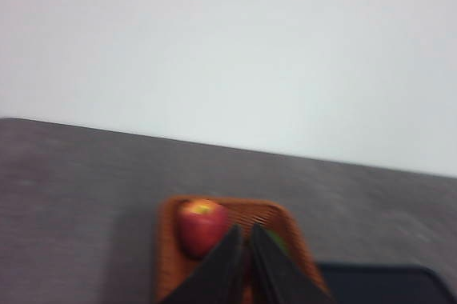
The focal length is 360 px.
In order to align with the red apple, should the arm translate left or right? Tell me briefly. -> Left for the red apple.
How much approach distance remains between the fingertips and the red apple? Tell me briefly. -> Still 0.290 meters.
